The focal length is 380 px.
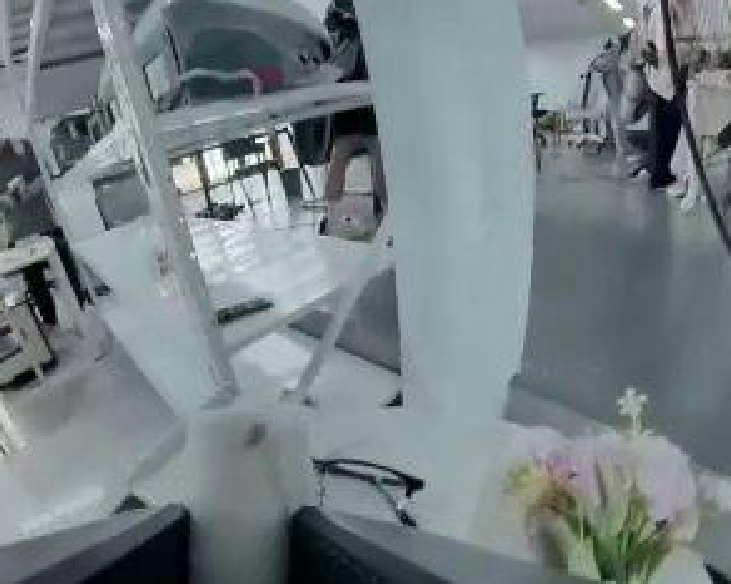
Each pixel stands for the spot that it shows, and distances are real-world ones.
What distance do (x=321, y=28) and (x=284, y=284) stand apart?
0.562m

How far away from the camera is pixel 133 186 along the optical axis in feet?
12.221

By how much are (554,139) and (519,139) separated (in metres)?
4.644

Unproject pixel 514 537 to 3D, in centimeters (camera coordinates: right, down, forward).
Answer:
(11.5, 16.9, 24.4)

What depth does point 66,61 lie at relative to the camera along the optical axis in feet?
3.025

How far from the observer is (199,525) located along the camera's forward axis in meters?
0.086

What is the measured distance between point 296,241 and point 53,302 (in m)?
2.445

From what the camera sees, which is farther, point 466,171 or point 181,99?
point 466,171

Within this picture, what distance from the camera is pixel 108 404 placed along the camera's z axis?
144.7 centimetres

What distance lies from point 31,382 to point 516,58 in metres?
2.599

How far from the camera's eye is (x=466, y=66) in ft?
1.892

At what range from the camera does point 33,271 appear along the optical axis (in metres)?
2.118

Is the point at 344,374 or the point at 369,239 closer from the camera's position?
the point at 344,374

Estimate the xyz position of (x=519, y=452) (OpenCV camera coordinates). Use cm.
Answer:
(11.6, 11.2, 26.6)

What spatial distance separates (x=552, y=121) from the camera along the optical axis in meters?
4.742

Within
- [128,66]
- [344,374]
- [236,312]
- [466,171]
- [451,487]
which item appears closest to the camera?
[451,487]

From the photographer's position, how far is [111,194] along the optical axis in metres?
3.821

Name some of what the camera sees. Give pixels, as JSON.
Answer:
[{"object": "glasses", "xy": [361, 484]}]
